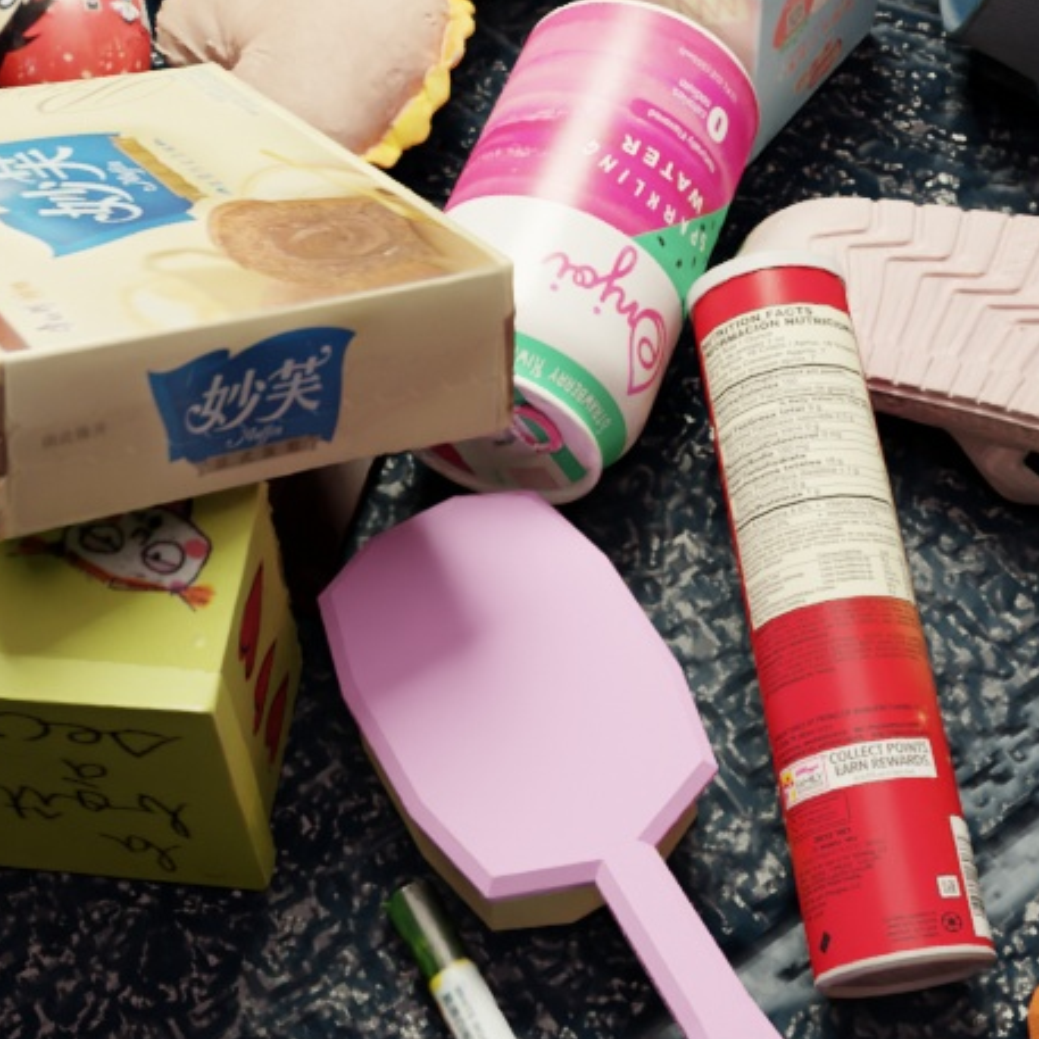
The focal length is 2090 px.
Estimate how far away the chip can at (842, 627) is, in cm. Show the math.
Edge pixels: (757, 256), (908, 990)
True span across the view ~ 22.3 cm
Span in the image = sqrt((908 - 757)**2 + (990 - 256)**2) = 749 px
Depth = focal length * true span / span in the image = 2090 * 22.3 / 749 = 62.2 cm
